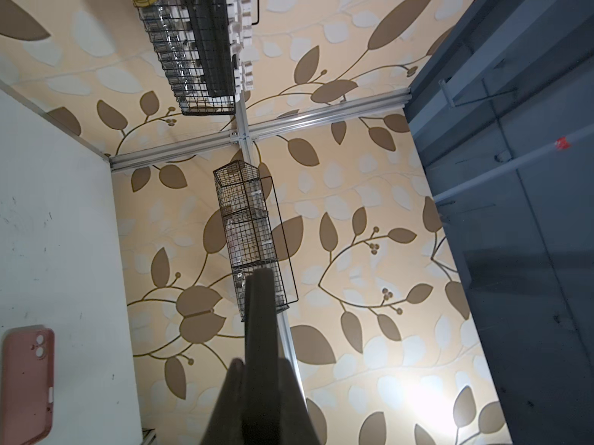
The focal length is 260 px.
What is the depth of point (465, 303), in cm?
71.8
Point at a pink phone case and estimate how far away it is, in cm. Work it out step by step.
Position in the image: (26, 391)
Opposite edges: (1, 390), (52, 393)
Span in pixels = √((52 - 1)² + (393 - 390)²) = 51 px
Real span ≈ 7.4 cm
Depth = focal length × real span / span in pixels = 260 × 7.4 / 51 = 37.7 cm
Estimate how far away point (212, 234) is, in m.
0.784
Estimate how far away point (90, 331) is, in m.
0.536
